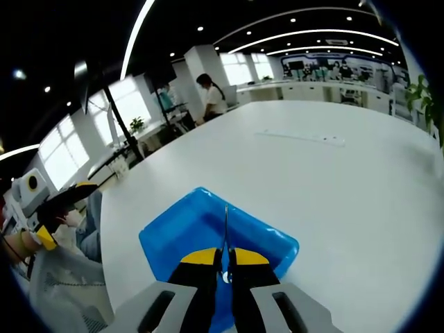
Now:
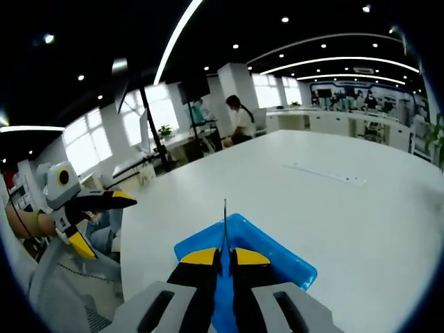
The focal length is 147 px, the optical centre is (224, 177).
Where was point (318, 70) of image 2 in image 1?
[289, 44]
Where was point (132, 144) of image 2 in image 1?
[106, 144]
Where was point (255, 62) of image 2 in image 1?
[222, 42]
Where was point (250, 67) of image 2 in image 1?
[217, 47]
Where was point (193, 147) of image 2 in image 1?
[166, 134]
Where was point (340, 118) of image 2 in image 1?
[314, 88]
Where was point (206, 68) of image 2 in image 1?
[172, 54]
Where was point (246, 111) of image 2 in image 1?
[217, 88]
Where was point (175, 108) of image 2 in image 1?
[145, 99]
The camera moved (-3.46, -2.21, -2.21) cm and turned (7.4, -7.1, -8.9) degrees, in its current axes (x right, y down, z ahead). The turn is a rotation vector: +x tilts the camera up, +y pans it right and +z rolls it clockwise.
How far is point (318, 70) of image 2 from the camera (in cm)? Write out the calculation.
Same point in image 1: (289, 44)
Lens distortion: too large to triangulate
Estimated depth ≈ 366.0 cm
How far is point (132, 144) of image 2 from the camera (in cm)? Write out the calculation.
Same point in image 1: (106, 144)
Lens distortion: too large to triangulate
Estimated depth ≈ 352.1 cm
